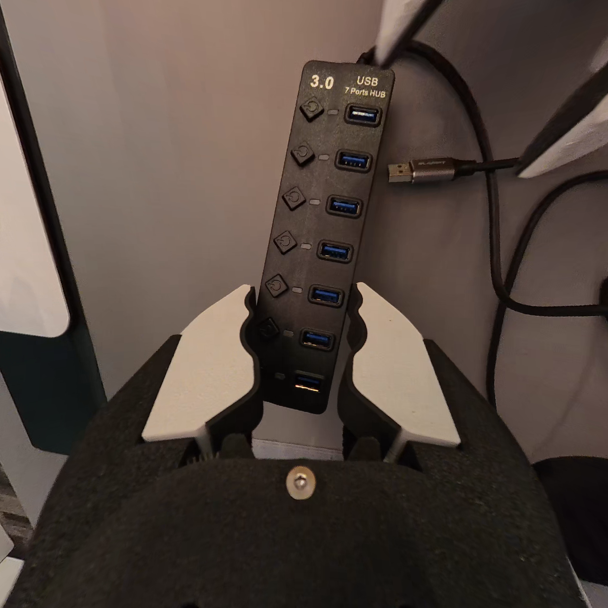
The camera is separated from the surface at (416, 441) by 6.1 cm.
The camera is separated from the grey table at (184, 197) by 17.6 cm.
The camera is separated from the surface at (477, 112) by 13.5 cm.
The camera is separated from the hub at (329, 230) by 12.5 cm.
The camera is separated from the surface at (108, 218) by 18.9 cm.
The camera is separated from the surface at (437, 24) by 12.8 cm.
